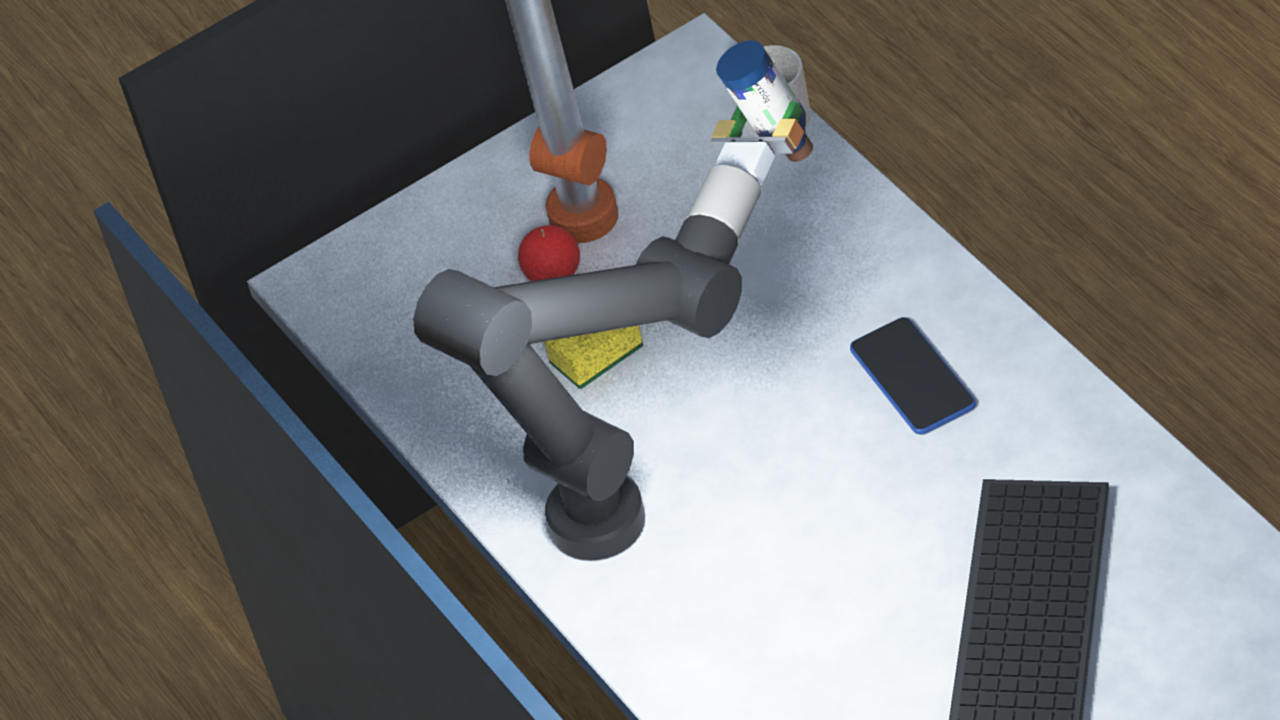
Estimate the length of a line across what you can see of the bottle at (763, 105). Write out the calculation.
True size ≈ 5.3 cm
Edges: (746, 117), (789, 88)
Size in pixels = sqrt((789 - 746)^2 + (117 - 88)^2) = 52 px
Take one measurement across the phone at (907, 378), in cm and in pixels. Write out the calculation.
True size ≈ 7.5 cm
Edges: (885, 396), (938, 355)
Size in pixels = sqrt((938 - 885)^2 + (396 - 355)^2) = 67 px
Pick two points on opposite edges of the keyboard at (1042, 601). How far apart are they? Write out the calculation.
True size ≈ 13.0 cm
Edges: (967, 593), (1095, 608)
Size in pixels = sqrt((1095 - 967)^2 + (608 - 593)^2) = 129 px
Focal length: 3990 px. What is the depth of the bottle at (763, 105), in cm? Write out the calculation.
Depth = focal length * true size / size in pixels = 3990 * 5.3 / 52 = 406.7 cm
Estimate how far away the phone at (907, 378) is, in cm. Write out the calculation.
Depth = focal length * true size / size in pixels = 3990 * 7.5 / 67 = 446.6 cm
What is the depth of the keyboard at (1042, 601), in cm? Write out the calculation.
Depth = focal length * true size / size in pixels = 3990 * 13.0 / 129 = 402.1 cm
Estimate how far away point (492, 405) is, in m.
4.314
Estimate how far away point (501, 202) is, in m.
4.518
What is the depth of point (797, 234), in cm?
441.1
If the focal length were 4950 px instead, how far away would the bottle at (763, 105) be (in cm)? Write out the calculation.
Depth = focal length * true size / size in pixels = 4950 * 5.3 / 52 = 504.5 cm
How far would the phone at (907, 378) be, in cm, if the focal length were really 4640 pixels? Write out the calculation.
Depth = focal length * true size / size in pixels = 4640 * 7.5 / 67 = 519.4 cm
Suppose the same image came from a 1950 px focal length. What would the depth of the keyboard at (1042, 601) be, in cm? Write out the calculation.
Depth = focal length * true size / size in pixels = 1950 * 13.0 / 129 = 196.5 cm
